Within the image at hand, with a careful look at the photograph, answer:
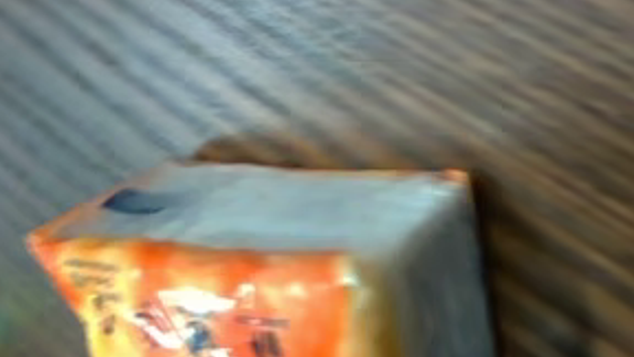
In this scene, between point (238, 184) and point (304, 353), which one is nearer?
point (304, 353)

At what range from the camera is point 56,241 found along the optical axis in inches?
3.38

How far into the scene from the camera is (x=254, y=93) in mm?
94

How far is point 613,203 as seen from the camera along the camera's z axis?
0.229ft

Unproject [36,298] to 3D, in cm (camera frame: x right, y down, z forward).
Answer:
(-6.1, 2.6, 15.7)

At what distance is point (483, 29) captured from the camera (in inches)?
2.82

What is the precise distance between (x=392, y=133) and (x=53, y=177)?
0.075 m

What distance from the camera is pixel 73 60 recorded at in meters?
0.114

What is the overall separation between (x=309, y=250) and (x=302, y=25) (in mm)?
31

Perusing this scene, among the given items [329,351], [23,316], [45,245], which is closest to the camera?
[329,351]

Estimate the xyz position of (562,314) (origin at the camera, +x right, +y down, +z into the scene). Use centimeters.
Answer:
(2.8, 1.5, 7.8)

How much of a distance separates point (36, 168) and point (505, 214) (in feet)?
0.300

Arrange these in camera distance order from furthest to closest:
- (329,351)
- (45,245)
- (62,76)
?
(62,76), (45,245), (329,351)

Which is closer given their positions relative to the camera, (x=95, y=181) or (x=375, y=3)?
(x=375, y=3)

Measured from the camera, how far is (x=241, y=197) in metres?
0.084

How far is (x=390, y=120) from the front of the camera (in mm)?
83

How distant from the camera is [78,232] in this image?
85 millimetres

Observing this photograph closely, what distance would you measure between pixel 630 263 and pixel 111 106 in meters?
0.079

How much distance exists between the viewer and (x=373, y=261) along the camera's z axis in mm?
62

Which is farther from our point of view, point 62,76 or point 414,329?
point 62,76

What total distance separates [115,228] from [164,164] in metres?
0.025

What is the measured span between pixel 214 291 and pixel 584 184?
38mm

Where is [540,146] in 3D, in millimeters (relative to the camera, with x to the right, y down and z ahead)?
(23, -3, 73)
